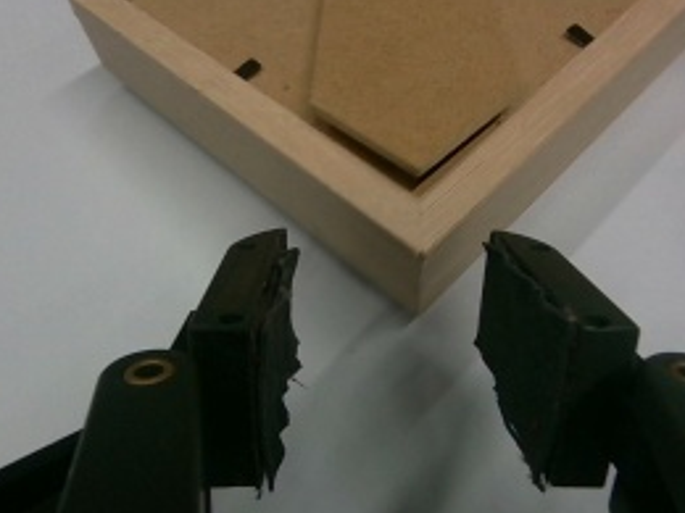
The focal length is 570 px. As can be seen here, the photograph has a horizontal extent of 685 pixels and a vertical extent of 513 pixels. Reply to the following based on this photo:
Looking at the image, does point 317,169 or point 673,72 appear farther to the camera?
point 673,72

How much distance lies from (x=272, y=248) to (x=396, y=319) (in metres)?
0.04

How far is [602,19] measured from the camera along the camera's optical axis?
141 mm

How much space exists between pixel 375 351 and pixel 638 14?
9.8 centimetres

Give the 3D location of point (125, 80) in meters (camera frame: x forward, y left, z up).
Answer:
(0.165, 0.063, 0.051)

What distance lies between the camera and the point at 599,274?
0.13 meters

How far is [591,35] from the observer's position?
0.14 metres

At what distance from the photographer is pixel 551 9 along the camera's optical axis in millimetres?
144

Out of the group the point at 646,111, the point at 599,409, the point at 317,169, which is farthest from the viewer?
the point at 646,111

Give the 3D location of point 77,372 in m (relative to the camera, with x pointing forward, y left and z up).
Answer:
(0.122, 0.057, -0.025)

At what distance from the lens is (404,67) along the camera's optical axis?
4.75 inches

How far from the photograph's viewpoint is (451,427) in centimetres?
11.1

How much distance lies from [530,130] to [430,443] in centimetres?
6.5

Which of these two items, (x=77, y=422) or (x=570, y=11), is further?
(x=570, y=11)

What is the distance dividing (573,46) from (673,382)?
0.330ft

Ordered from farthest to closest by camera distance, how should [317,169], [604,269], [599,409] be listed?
1. [604,269]
2. [317,169]
3. [599,409]

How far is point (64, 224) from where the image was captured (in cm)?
14.5

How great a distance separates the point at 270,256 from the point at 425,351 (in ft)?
0.15

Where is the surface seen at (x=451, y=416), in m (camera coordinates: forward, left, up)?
(0.112, -0.021, -0.031)

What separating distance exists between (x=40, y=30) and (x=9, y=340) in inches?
4.59

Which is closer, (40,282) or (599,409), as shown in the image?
(599,409)

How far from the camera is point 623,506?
68 millimetres

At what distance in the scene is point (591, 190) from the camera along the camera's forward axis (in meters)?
0.14
